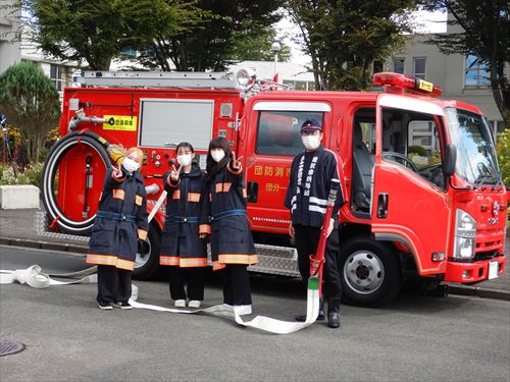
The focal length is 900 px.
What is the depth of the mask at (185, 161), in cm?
827.0
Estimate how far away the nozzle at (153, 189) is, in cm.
1020.0
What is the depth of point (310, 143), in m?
7.757
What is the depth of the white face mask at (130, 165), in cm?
808.0
